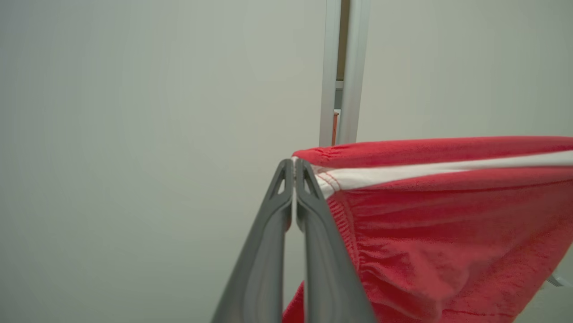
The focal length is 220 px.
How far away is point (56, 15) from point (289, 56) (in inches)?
16.58

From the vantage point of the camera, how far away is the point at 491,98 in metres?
0.496

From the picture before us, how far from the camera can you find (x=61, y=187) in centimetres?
42.4

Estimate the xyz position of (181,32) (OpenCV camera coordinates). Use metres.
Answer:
(-0.190, -0.219, 0.390)

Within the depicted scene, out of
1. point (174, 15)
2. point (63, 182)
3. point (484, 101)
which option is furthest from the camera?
point (484, 101)

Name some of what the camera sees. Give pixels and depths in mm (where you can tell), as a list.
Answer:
- metal post [354,73]: 447 mm
- garment [438,216]

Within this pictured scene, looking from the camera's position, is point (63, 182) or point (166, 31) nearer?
point (166, 31)

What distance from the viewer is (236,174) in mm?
467

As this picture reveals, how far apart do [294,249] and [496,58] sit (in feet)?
2.092

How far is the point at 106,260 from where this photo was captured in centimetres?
47.5

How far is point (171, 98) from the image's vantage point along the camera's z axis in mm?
414

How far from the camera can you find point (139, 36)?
0.382m

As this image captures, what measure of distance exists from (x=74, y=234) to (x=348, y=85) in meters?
0.668

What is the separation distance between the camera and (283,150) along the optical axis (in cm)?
46.7

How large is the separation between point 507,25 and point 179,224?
85.9 centimetres

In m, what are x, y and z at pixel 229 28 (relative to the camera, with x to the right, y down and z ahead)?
(-0.104, -0.231, 0.399)

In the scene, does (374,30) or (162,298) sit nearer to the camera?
(374,30)

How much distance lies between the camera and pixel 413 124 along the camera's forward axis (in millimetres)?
486
